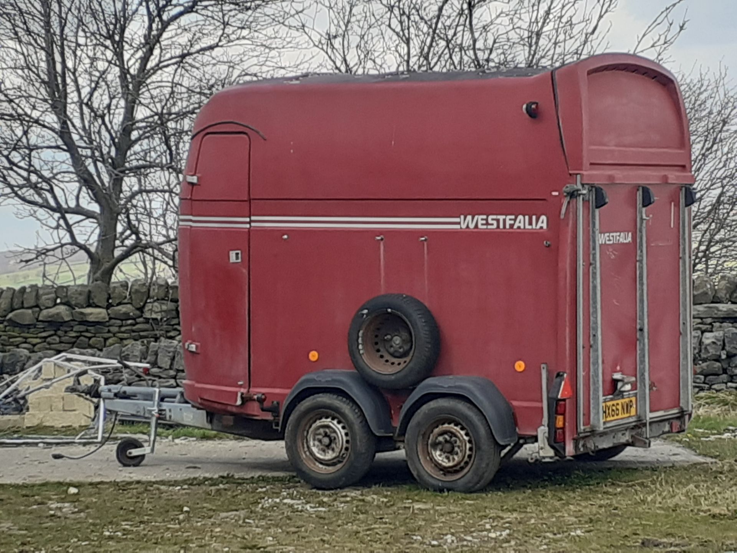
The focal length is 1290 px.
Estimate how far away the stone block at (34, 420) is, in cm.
1530.5
